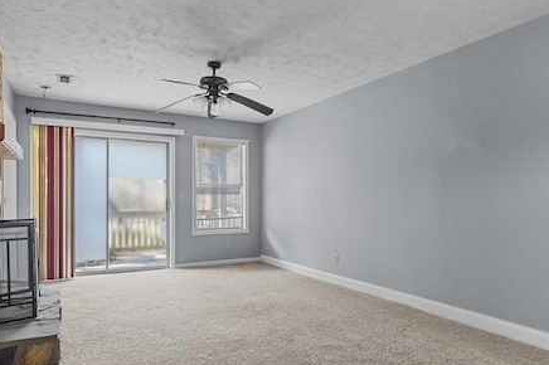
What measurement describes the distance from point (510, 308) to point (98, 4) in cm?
383

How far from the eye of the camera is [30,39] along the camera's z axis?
3.17 m

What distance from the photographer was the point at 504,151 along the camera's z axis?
3171 millimetres

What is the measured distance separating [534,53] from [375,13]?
1253 mm

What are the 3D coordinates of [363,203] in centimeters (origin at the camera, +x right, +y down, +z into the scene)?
(104, 26, 456)

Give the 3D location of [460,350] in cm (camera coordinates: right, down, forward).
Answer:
(134, 122, 275)

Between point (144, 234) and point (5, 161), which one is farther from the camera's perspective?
point (144, 234)

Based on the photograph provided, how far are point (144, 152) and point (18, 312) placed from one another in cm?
342

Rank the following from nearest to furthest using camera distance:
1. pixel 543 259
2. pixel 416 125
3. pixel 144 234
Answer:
pixel 543 259, pixel 416 125, pixel 144 234

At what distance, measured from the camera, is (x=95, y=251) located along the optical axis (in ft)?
17.6

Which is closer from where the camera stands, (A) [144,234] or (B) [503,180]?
(B) [503,180]

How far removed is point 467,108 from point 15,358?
3.91 metres

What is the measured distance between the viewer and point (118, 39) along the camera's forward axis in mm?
3205

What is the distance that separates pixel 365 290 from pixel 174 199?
315 cm

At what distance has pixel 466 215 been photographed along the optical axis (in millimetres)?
3442

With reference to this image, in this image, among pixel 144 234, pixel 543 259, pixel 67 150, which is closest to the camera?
pixel 543 259

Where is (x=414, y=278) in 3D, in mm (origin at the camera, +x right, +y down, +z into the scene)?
(1412, 981, 3873)

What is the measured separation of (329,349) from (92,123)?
4319mm

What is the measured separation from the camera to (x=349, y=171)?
4.79 meters

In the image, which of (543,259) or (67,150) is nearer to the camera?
(543,259)

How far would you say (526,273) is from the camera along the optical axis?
2984 millimetres

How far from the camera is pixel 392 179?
4203mm

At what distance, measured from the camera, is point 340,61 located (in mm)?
3820
